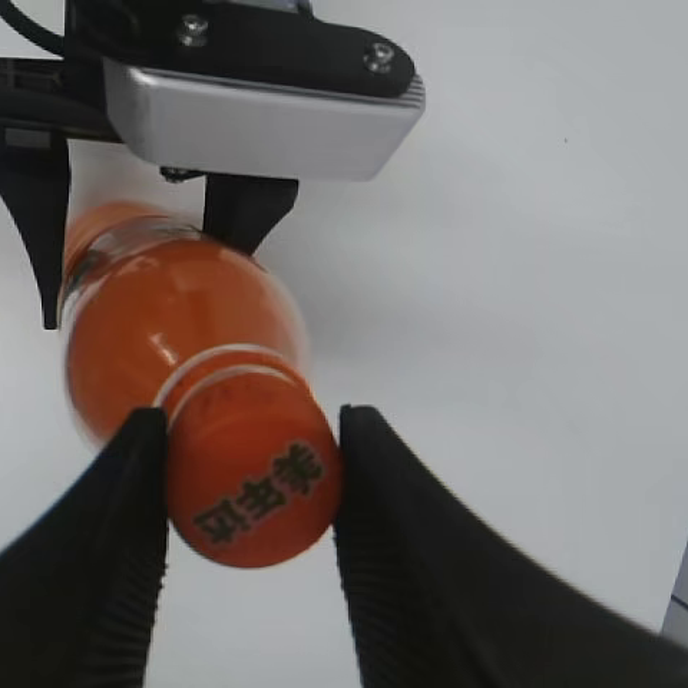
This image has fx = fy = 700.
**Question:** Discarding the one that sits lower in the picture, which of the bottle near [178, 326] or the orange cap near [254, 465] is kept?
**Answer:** The bottle.

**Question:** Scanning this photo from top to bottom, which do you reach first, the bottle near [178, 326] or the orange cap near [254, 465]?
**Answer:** The bottle.

